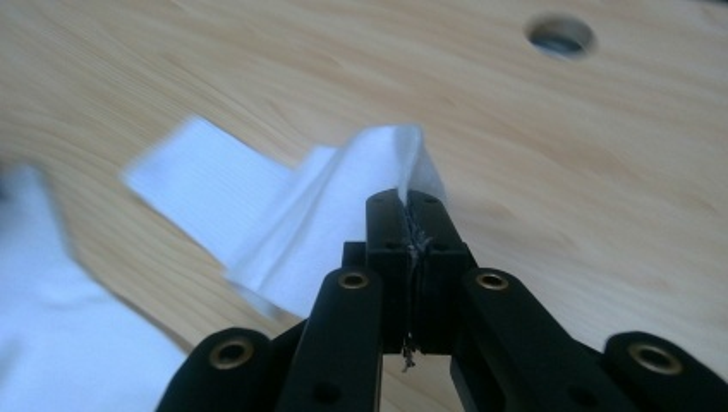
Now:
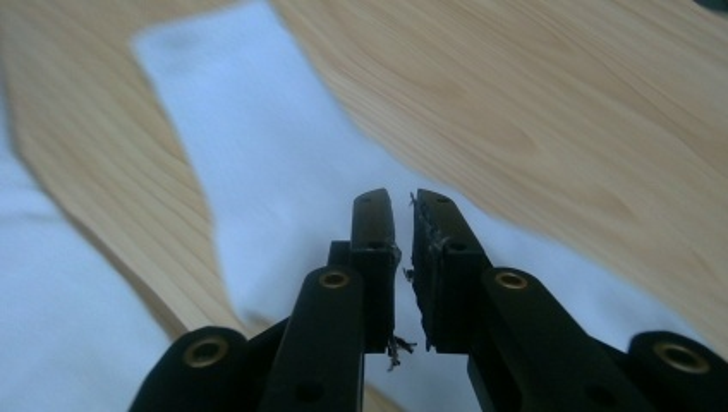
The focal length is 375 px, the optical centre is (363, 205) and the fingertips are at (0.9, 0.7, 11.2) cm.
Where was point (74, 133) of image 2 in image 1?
[111, 236]
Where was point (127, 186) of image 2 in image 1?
[153, 266]
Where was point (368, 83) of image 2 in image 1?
[304, 156]
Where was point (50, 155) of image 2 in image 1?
[97, 255]
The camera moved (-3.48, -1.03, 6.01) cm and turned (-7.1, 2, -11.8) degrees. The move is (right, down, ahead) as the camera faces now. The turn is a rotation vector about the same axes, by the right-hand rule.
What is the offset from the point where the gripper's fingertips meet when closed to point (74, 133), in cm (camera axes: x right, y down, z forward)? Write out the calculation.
Match in image 1: (111, 236)
Lens distortion: small
Corrected for the turn = (111, 236) rotated by (7.1, -2, 11.8) degrees = (94, 135)
Shift in x = 94 - 74 = 20 px
Pixels from centre = 94 - 363 = -269 px
Depth = (focal length · move right - pixels from centre · move ahead) / shift = (375 · (-3.48) - (-269) · 6.01) / 20 = (-1305 - (-1616.69)) / 20 = 311.69 / 20 = 15.6 cm
Right of the camera ≈ -12.2 cm
Down from the camera ≈ -3.0 cm
From the fingertips = (right, down, depth) - fingertips = (-12.2, -3.0, 15.6) - (0.9, 0.7, 11.2) = (-13.1, -3.7, 4.4) cm
Between the fingers? no
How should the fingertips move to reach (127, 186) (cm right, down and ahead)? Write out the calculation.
Match in image 1: (153, 266)
Lens distortion: small
Corrected for the turn = (153, 266) rotated by (7.1, -2, 11.8) degrees = (133, 174)
Shift in y = 174 - 186 = -12 px
Pixels from centre = 174 - 205 = -31 px
Depth = (focal length · move down - pixels from centre · move ahead) / shift = (375 · (-1.03) - (-31) · 6.01) / (-12) = (-386.25 - (-186.31)) / (-12) = -199.94 / (-12) = 16.7 cm
Right of the camera = (x - centre x) · depth / focal length = (127 - 363) · 16.7 / 375 = -10.5 cm
Down from the camera = (y - centre y) · depth / focal length = (186 - 205) · 16.7 / 375 = -0.8 cm
From the fingertips = (right, down, depth) - fingertips = (-10.5, -0.8, 16.7) - (0.9, 0.7, 11.2) = (-11.4, -1.5, 5.5) cm
Between the fingers? no
